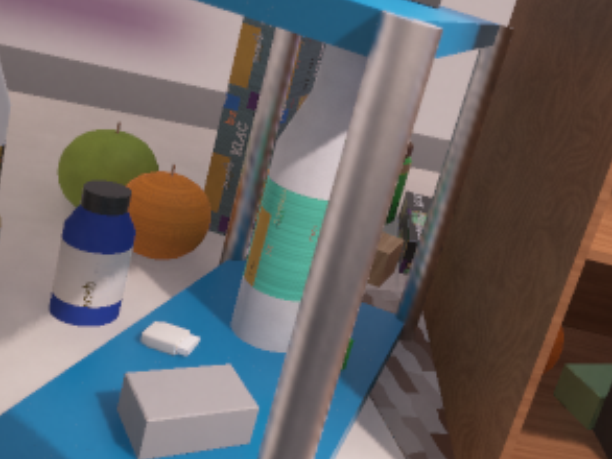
Find which of the spot at pixel <402, 361> and the plug seen at <170, 339> lies farther from the camera. Reply in plain English. -> The spot at pixel <402, 361> is further away.
What's the 3D distance the bottle seen at <295, 203> to the plug seen at <170, 339>? Reply in plain English. -> roughly 0.116 m
Which object lies further away from the lens, the bottle seen at <295, 203> or the spot at pixel <172, 195>? Reply in plain English. -> My answer is the spot at pixel <172, 195>.
the spot at pixel <107, 134> vs the spot at pixel <216, 453>, which is further away
Reply in plain English. -> The spot at pixel <107, 134> is farther.
